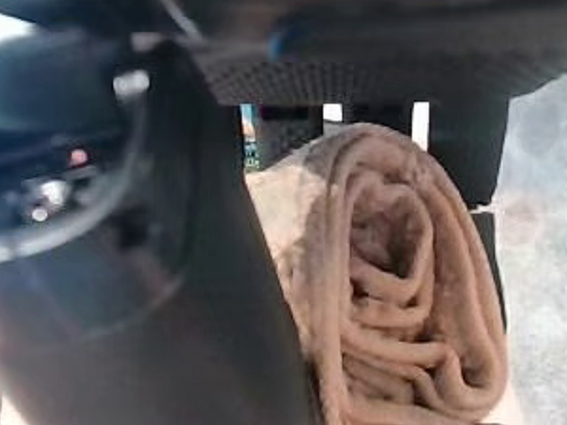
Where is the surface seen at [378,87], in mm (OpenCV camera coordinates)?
(11, -14, 65)

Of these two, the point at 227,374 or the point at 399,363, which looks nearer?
the point at 227,374

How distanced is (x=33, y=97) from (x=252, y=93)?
22 millimetres

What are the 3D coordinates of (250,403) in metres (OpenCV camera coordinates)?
(-0.004, 0.023, 0.068)

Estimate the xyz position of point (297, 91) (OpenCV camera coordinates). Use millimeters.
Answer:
(2, -14, 66)

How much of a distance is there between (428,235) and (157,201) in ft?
0.184

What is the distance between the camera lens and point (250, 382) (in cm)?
6.7

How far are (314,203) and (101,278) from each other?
1.58 inches

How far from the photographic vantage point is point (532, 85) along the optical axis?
0.068 meters

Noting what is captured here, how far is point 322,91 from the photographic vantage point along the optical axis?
6.6 cm

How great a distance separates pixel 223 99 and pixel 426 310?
0.053m

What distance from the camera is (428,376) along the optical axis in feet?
0.301

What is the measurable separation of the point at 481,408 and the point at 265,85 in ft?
0.223

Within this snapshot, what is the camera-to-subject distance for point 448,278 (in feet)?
0.319

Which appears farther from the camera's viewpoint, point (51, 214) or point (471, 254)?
point (471, 254)

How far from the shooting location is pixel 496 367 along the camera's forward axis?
97 millimetres

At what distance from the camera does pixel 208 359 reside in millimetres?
61

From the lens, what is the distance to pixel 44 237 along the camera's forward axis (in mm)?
49

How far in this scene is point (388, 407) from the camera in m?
0.087

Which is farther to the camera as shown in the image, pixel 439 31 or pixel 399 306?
pixel 399 306
